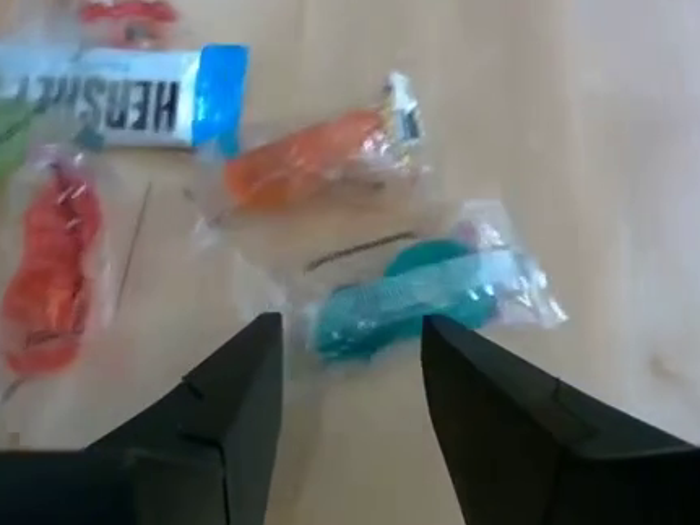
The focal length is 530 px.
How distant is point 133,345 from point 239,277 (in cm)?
2.9

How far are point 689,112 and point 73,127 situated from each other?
17.7 centimetres

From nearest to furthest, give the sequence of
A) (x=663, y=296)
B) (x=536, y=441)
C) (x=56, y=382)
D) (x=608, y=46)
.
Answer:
(x=536, y=441) < (x=56, y=382) < (x=663, y=296) < (x=608, y=46)

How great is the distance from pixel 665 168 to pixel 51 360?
6.60 inches

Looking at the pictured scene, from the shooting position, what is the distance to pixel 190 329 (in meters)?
0.12

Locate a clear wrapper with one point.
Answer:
(424,295)

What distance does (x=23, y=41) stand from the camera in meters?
0.14

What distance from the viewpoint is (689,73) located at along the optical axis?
0.567ft

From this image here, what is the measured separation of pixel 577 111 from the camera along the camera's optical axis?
0.16 m

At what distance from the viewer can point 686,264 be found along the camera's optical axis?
146mm

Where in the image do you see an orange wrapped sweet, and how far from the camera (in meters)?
(319, 155), 0.127 meters

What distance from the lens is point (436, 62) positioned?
162 mm

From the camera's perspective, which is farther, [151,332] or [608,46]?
[608,46]

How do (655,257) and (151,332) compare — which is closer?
(151,332)

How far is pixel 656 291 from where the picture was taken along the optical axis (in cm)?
14.2

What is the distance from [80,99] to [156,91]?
0.063 feet

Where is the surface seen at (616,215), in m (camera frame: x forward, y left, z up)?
(0.149, -0.073, 0.013)

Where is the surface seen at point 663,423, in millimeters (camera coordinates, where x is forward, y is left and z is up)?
(129, -73, -38)

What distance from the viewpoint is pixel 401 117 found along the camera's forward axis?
0.454 ft
